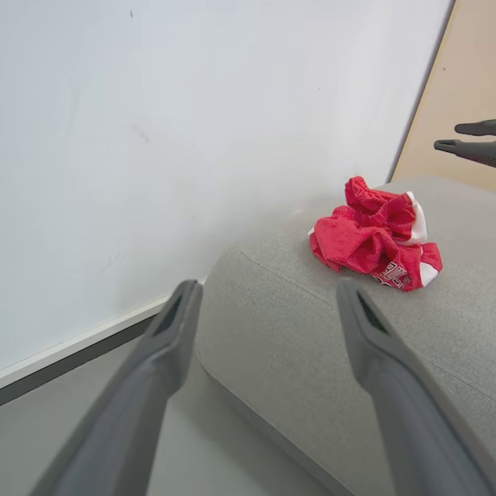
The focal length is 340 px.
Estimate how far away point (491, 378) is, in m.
0.35
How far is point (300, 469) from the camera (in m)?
0.55
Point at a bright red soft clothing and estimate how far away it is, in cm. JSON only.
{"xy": [366, 240], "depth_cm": 43.2}
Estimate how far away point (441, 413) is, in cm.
6.2
